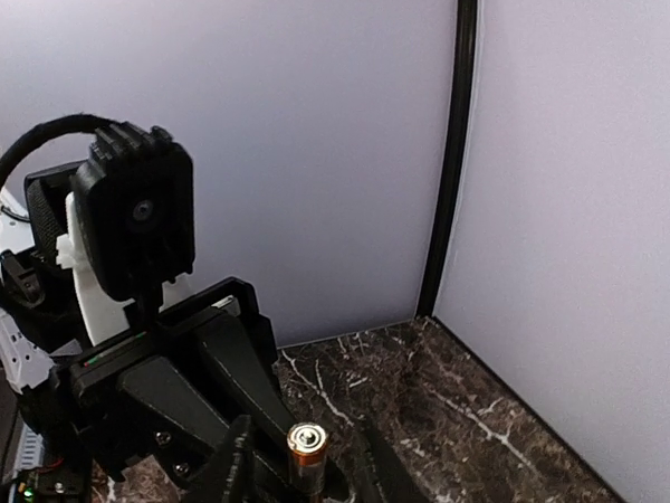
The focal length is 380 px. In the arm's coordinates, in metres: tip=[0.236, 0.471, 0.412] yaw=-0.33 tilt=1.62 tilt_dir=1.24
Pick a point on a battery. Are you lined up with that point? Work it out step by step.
Battery: pixel (306, 438)
Going straight down, the gripper lands at: (303, 429)
Gap right in the picture ≈ 0.001 m
Gap up in the picture ≈ -0.005 m
Picture right, in the arm's axes = (cos(yaw), sin(yaw)) = (cos(-0.33), sin(-0.33)) = (0.946, -0.324)
Picture up, in the arm's axes = (-sin(yaw), cos(yaw)) = (0.324, 0.946)
Move = gap right × picture right + gap up × picture up = 0.001 × (0.946, -0.324) + (-0.005) × (0.324, 0.946) = (-0.001, -0.005) m
Goal = tip + move = (0.236, 0.471) + (-0.001, -0.005) = (0.235, 0.466) m
Length of the move = √((-0.001)² + (-0.005)²) = 0.005 m
Lined up (within 0.02 m)? 0.005 < 0.02, so yes
